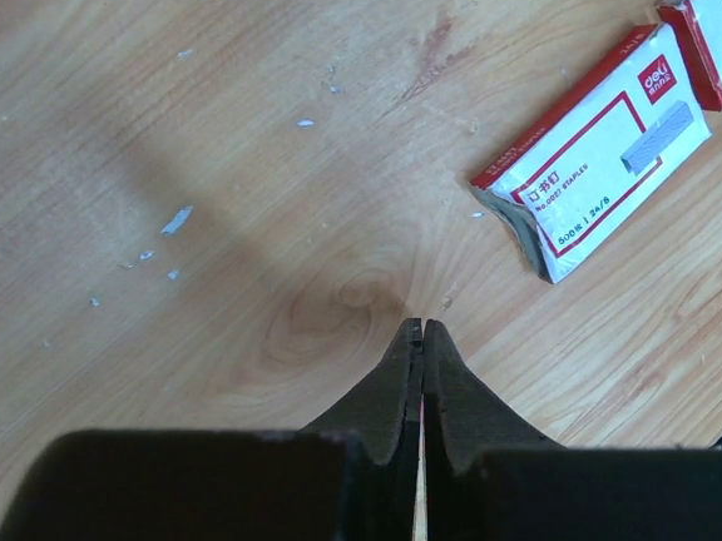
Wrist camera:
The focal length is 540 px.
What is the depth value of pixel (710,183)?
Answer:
17.1 cm.
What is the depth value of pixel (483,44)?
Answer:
13.7 cm.
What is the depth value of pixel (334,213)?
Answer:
14.3 cm.
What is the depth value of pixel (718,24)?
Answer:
13.9 cm.
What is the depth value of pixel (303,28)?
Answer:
12.7 cm.
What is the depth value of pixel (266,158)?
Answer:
13.4 cm.
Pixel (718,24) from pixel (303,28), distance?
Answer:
11.4 cm.
